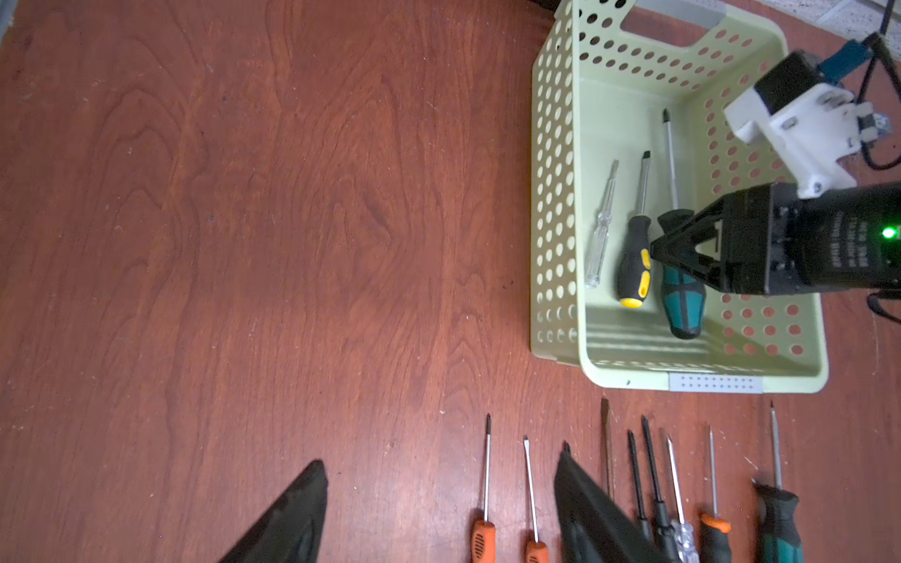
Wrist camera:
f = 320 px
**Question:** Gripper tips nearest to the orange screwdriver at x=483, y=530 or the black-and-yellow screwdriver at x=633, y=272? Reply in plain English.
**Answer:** The orange screwdriver, it's closer.

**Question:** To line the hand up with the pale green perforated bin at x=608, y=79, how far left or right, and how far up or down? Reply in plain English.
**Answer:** 17.1 centimeters right and 12.0 centimeters up to line up with the pale green perforated bin at x=608, y=79.

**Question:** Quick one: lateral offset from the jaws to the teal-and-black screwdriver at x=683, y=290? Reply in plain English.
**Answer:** My estimate is 21.3 centimeters right.

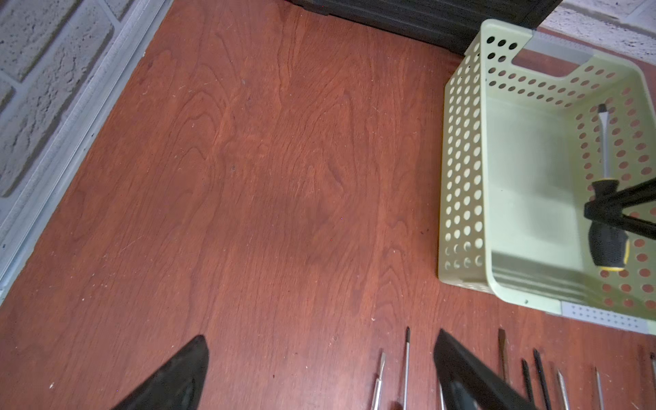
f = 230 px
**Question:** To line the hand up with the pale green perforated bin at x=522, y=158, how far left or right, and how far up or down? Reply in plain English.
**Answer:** 28.0 centimeters right and 0.0 centimeters up to line up with the pale green perforated bin at x=522, y=158.

